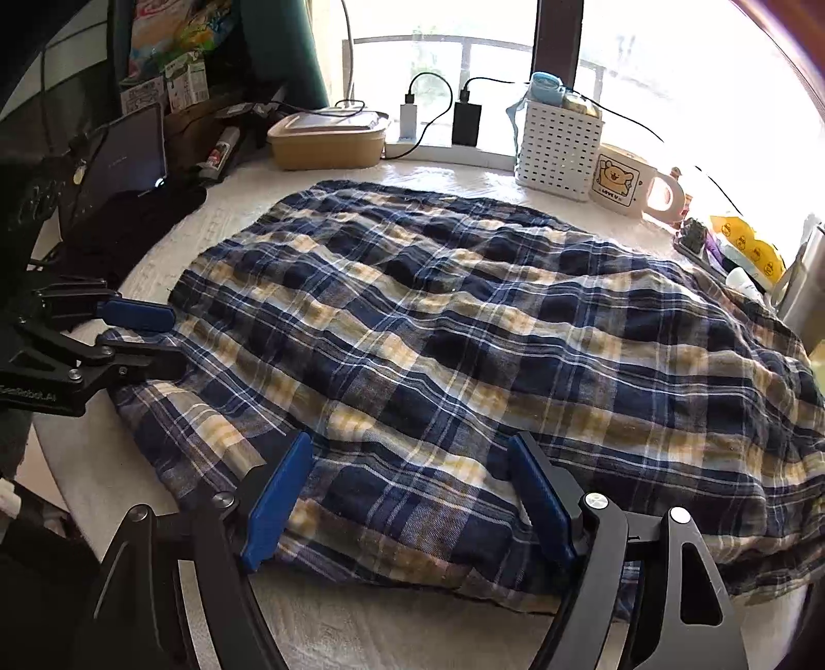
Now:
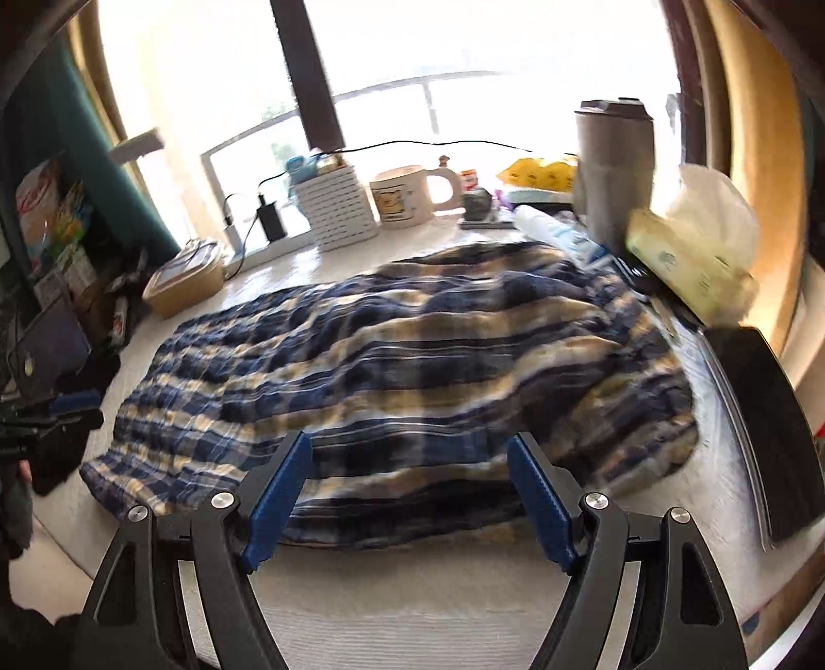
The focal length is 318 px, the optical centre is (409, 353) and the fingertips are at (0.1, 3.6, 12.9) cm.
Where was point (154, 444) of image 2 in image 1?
[259, 344]
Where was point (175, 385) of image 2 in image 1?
[327, 259]
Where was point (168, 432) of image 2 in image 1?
[308, 338]
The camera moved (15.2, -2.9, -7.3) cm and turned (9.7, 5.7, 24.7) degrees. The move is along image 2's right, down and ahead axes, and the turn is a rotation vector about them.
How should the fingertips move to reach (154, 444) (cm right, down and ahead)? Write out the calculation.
Same point in image 1: (259, 344)
Lens distortion: too large to triangulate
Depth by eye ≈ 20.9 cm
Right of the camera ≈ -23.0 cm
Down from the camera ≈ 8.2 cm
From the fingertips = (right, down, depth) - fingertips = (-23.0, 8.2, 20.9) - (0.1, 3.6, 12.9) = (-23.1, 4.6, 8.0) cm
Would closing now pinch that exact spot? no
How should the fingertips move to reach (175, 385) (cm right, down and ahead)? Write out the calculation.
Same point in image 1: (327, 259)
Lens distortion: too large to triangulate
Depth by eye ≈ 25.2 cm
Right of the camera ≈ -23.3 cm
Down from the camera ≈ 3.2 cm
From the fingertips = (right, down, depth) - fingertips = (-23.3, 3.2, 25.2) - (0.1, 3.6, 12.9) = (-23.4, -0.4, 12.3) cm
Would closing now pinch that exact spot? no
